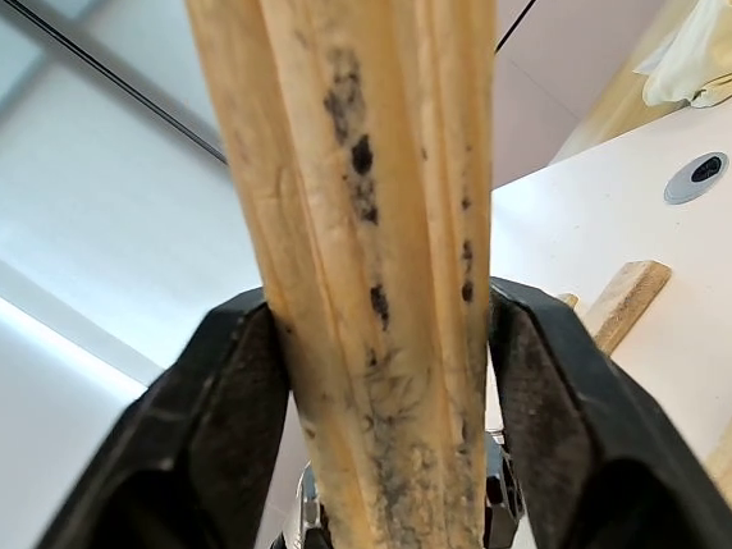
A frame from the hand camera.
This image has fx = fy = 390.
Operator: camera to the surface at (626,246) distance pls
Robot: 37.4 cm
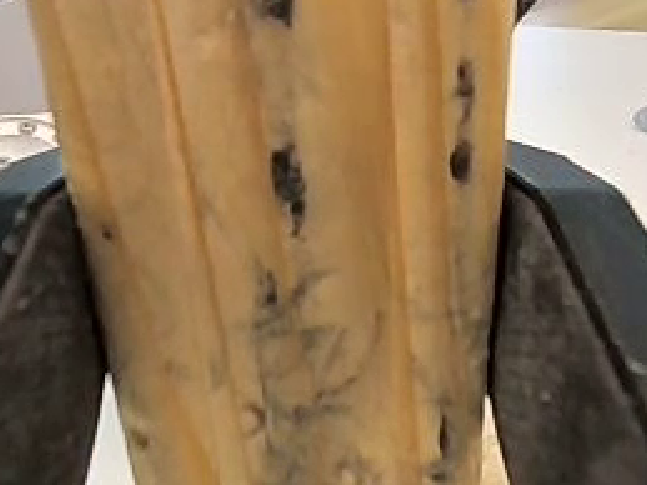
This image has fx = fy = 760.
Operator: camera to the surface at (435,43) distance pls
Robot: 6.1 cm
